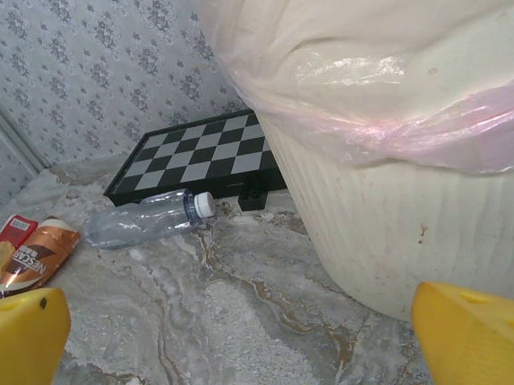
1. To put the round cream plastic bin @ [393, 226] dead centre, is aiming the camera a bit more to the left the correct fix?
no
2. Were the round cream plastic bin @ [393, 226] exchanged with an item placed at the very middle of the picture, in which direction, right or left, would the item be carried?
right
